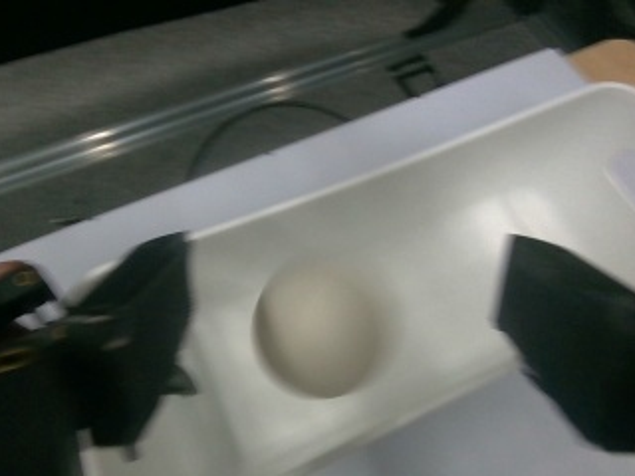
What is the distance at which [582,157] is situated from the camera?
0.248 m

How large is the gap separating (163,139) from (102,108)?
21.5 centimetres

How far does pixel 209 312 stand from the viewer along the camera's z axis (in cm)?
25.2

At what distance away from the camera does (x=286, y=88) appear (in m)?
1.220

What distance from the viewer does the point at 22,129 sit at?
45.54 inches

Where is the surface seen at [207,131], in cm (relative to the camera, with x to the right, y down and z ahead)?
(-30.2, -29.0, 116.7)

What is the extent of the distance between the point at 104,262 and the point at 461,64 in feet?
3.976

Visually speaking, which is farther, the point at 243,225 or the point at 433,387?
the point at 433,387

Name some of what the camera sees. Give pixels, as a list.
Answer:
- pale egg [314, 332]

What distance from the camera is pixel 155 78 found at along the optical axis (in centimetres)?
121.7

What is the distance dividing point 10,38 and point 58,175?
0.362 meters

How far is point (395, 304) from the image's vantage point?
26.3 centimetres

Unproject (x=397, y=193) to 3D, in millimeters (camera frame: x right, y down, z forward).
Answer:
(41, -23, 223)

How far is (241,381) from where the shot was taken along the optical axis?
24.4cm

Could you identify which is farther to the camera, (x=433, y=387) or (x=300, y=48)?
(x=300, y=48)

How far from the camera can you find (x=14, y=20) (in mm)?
1029

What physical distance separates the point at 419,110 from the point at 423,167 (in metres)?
0.140
